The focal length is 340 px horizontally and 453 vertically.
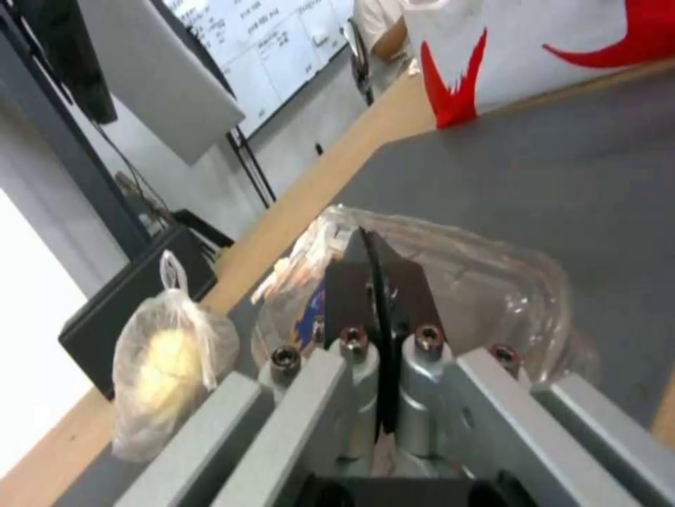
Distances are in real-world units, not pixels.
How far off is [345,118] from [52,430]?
298.7 centimetres

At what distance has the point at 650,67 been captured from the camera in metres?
0.236

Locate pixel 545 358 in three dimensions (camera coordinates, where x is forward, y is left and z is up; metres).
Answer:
(0.144, -0.089, -0.033)

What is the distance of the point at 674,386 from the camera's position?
0.116 metres

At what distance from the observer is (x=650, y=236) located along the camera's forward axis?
15.5cm

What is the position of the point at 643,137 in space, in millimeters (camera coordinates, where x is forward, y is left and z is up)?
(197, -179, 52)

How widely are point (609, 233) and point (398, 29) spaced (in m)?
1.886

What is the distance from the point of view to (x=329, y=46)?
2.910m

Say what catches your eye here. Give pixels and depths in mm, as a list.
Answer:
- tray (479,282): 200 mm

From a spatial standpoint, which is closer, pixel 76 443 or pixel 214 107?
pixel 76 443

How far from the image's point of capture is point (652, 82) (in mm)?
224

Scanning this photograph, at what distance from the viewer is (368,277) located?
0.407 feet

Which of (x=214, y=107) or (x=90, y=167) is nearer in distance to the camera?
(x=90, y=167)

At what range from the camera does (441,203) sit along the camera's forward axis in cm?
28.4

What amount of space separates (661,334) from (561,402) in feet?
0.287

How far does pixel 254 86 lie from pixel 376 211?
2.559m

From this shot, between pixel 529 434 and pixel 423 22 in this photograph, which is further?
pixel 423 22

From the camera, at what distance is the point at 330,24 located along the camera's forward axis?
9.543 ft
